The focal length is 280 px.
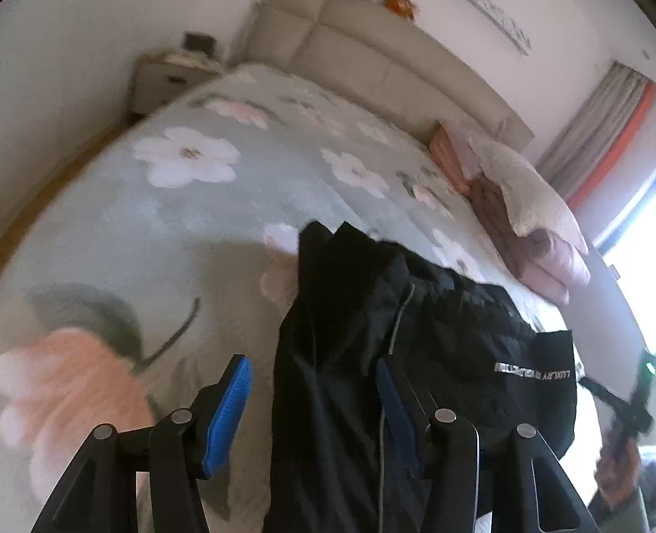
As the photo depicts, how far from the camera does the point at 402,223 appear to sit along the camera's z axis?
61.3 centimetres

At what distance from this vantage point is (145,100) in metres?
1.097

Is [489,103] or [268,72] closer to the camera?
[268,72]

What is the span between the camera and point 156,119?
437mm

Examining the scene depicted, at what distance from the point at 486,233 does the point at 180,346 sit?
1124mm

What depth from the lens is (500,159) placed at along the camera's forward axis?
43.42 inches

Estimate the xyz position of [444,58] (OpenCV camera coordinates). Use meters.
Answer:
(0.685, -1.229, 1.234)

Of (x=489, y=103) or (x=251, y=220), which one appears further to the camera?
(x=489, y=103)

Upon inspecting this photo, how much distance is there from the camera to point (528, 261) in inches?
33.63

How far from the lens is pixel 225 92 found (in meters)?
0.681

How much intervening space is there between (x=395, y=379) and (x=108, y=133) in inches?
65.72

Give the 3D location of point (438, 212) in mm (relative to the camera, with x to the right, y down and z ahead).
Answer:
(339, -167, 814)

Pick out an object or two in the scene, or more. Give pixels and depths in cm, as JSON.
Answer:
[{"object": "black jacket", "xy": [445, 347], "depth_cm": 21.9}, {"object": "bed", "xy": [212, 229], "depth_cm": 33.0}]

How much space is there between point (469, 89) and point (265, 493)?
197.7 centimetres

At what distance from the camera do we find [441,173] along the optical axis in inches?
50.46

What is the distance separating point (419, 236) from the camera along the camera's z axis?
62.2 centimetres

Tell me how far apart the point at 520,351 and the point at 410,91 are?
62.07 inches
